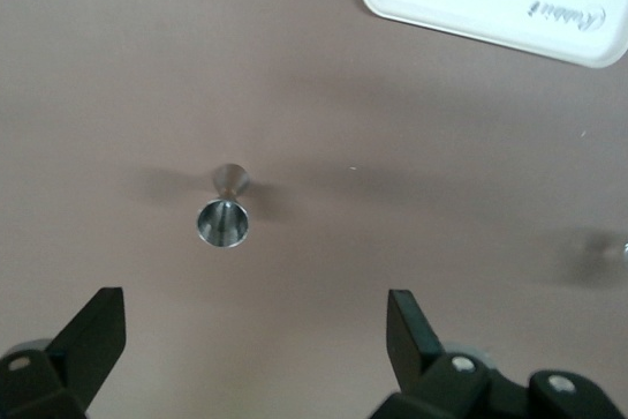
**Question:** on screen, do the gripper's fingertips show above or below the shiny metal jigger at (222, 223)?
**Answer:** The gripper's fingertips appear below the shiny metal jigger at (222, 223) in the frame.

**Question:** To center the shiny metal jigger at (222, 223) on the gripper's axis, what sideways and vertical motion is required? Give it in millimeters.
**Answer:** The in-plane displacement from the gripper axis to the shiny metal jigger at (222, 223) amounts to 46 mm to the left and 29 mm down.

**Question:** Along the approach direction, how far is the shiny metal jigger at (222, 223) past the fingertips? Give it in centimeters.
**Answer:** The shiny metal jigger at (222, 223) is 24.4 cm ahead.

